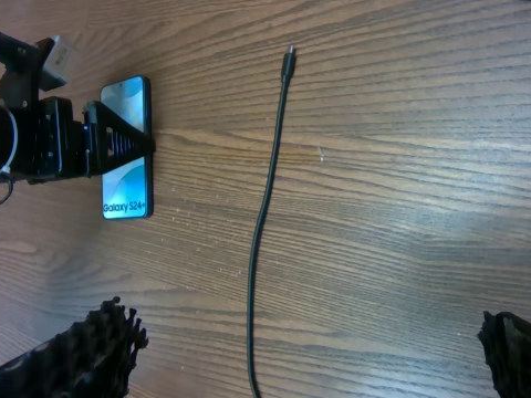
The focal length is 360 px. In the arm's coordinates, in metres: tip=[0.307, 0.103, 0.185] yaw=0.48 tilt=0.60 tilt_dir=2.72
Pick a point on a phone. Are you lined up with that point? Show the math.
Phone: at (126, 182)
Spot straight below the gripper: (417, 249)
Gap right in the image ~ -0.309 m
Gap up in the image ~ 0.057 m
Image right, in the arm's axes = (cos(yaw), sin(yaw)) = (cos(0.48), sin(0.48)) = (0.887, 0.462)
Image up, in the arm's axes = (-sin(yaw), cos(yaw)) = (-0.462, 0.887)
Move = gap right * image right + gap up * image up = -0.309 * (0.887, 0.462) + 0.057 * (-0.462, 0.887) = (-0.300, -0.092) m
Target = tip + move = (0.307, 0.103) + (-0.300, -0.092) = (0.007, 0.011) m
Length of the move = sqrt((-0.300)**2 + (-0.092)**2) = 0.314 m
Lined up (within 0.02 m)? 0.314 >= 0.02, so no
